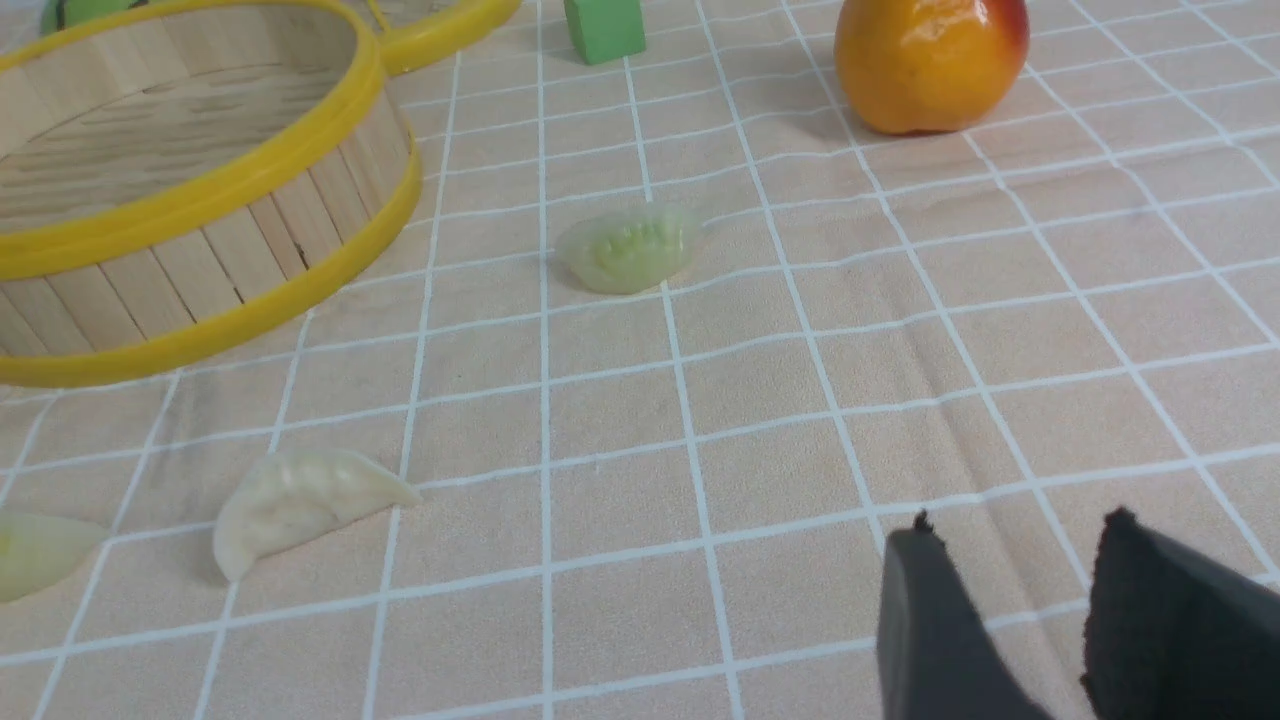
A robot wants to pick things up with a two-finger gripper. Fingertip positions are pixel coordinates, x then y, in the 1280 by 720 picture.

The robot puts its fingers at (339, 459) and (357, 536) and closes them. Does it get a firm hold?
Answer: Yes

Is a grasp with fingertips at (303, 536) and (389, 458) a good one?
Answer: No

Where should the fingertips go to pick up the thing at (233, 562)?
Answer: [[179, 563], [451, 472]]

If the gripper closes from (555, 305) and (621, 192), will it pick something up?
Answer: No

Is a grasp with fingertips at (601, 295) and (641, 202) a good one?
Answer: Yes

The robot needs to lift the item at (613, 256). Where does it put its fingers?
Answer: [[608, 310], [657, 192]]

